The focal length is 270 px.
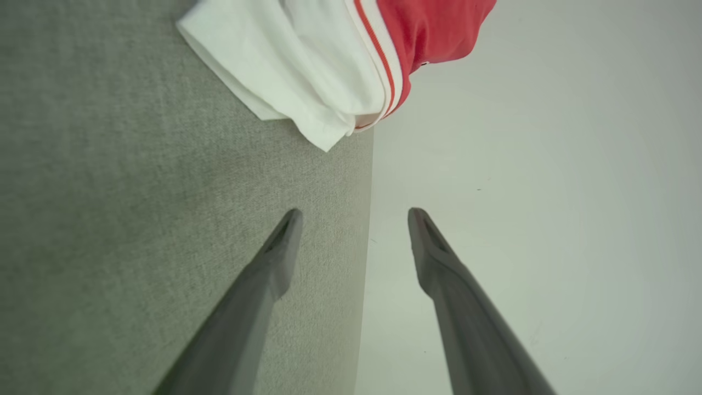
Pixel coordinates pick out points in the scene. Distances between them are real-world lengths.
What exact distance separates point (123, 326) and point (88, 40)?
0.309 feet

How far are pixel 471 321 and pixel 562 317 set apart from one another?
23.63 inches

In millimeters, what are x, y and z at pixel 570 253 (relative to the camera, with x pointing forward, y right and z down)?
(459, 394, 112)

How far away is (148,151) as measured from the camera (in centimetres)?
9.0

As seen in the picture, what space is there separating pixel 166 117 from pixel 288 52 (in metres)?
0.058

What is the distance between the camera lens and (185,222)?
0.111m

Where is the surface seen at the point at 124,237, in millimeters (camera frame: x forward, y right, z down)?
(89, -75, 16)

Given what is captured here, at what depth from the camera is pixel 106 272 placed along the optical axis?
0.280 feet

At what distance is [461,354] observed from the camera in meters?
0.061

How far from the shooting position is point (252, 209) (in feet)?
0.492

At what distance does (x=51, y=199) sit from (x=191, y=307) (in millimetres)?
76

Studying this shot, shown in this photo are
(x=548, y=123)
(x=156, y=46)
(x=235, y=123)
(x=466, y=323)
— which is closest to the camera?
(x=466, y=323)

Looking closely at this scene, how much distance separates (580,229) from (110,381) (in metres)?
0.605

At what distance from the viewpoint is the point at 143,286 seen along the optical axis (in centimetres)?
9.9

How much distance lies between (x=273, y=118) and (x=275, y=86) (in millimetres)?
24

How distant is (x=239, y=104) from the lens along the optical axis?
125mm

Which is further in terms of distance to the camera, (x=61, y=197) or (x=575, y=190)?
(x=575, y=190)

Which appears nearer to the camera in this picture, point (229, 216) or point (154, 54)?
point (154, 54)

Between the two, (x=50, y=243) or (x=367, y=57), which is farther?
(x=367, y=57)

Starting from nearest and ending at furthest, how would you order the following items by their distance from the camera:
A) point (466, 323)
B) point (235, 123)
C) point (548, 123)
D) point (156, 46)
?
1. point (466, 323)
2. point (156, 46)
3. point (235, 123)
4. point (548, 123)

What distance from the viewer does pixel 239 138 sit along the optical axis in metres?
0.130

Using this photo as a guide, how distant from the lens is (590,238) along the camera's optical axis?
1.468 feet

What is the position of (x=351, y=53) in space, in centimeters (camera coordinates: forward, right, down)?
(13.6, 0.2, -6.9)
